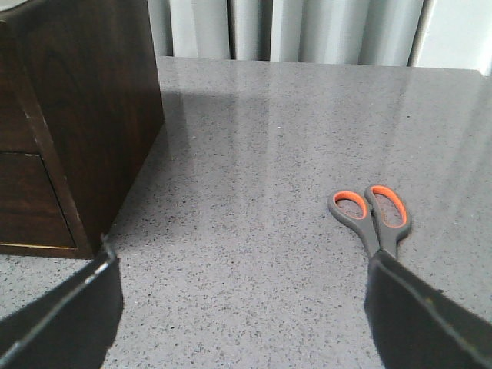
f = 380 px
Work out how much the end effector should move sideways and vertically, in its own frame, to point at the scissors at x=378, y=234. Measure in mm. right 126mm; down 107mm
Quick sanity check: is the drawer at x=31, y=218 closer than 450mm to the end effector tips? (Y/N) Y
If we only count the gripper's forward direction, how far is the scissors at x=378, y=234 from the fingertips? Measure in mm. 216mm
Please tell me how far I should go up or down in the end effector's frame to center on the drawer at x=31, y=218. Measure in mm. down 71mm
